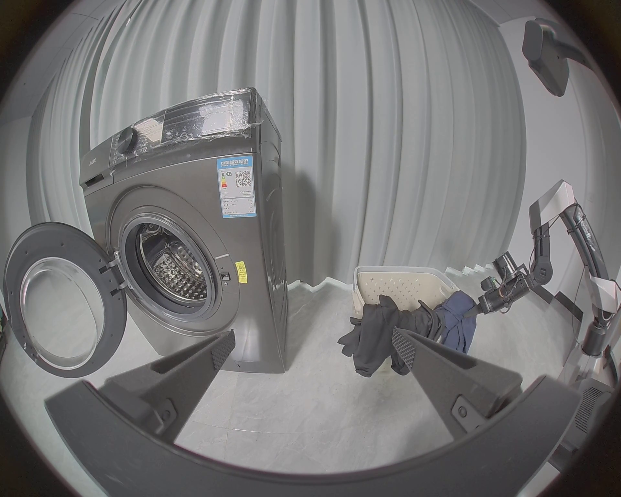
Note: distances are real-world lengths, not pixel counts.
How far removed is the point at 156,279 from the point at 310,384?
670 mm

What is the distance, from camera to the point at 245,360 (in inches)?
19.39

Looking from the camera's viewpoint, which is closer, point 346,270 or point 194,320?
point 194,320

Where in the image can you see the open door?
(60, 297)

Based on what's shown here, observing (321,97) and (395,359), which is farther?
(321,97)

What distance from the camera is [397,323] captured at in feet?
1.260

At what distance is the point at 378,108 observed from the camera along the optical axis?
0.686 metres

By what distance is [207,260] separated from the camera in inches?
13.66

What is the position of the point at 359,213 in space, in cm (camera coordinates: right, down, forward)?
(26.7, -18.7, 88.5)

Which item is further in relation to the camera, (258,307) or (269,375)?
(269,375)

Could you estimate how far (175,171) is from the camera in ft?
0.831

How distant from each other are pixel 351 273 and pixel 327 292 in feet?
0.635

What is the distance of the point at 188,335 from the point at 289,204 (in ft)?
2.420

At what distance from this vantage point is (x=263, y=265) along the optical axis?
348 mm

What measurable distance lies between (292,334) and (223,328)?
39.8 centimetres

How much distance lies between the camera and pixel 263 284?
0.366 m

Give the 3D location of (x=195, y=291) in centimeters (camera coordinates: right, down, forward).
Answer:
(-45.8, 17.8, 58.1)

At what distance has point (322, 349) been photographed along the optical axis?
26.12 inches

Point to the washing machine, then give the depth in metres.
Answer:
(193, 193), 0.276 metres
